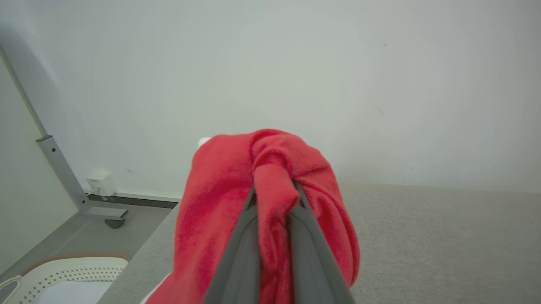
**Question:** Let me know the depth of the point at (192, 115). Use inches. Answer in JSON.
**Answer:** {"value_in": 26.1}

**Question:** What distance is the grey metal leg from the camera at (inches)? Answer in JSON.
**Answer:** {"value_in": 27.3}

**Question:** Judge whether the point at (160, 92) lies more than 10in away from the camera. Answer in JSON.
**Answer:** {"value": true}

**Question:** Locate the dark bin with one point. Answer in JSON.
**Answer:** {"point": null}

